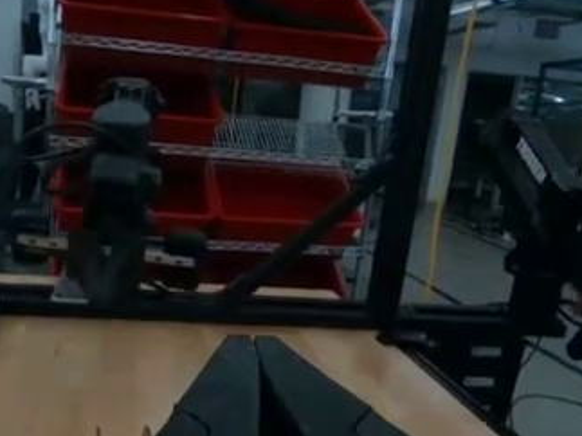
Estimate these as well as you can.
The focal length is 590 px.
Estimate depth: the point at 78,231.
52.3cm
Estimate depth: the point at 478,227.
540.6cm
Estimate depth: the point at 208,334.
73.0cm
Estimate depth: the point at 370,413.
7.4cm
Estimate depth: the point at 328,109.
304.1cm
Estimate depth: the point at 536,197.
87.6cm
